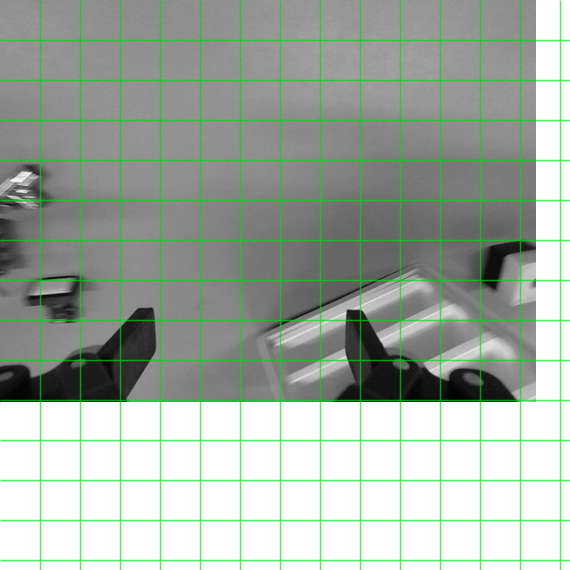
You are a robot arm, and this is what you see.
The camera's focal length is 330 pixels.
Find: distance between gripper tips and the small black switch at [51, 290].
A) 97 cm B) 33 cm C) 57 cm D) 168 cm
B
